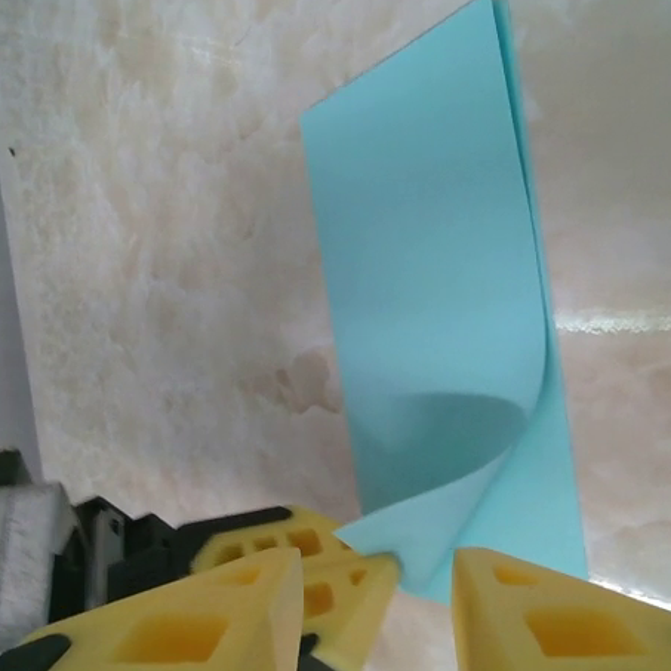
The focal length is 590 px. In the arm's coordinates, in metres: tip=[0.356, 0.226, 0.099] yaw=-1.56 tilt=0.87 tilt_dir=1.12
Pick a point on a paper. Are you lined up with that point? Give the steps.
Paper: pixel (415, 148)
Where the gripper would land if lowered vertically: (624, 459)
Gap right in the picture ≈ -0.073 m
Gap up in the picture ≈ 0.093 m
Picture right, in the arm's axes = (cos(yaw), sin(yaw)) = (cos(-1.56), sin(-1.56)) = (0.011, -1.000)
Picture up, in the arm's axes = (-sin(yaw), cos(yaw)) = (1.000, 0.011)
Move = gap right × picture right + gap up × picture up = -0.073 × (0.011, -1.000) + 0.093 × (1.000, 0.011) = (0.092, 0.074) m
Target = tip + move = (0.356, 0.226) + (0.092, 0.074) = (0.448, 0.300) m
Length of the move = √(0.092² + 0.074²) = 0.118 m
Lined up (within 0.02 m)? 0.118 ≥ 0.02, so no
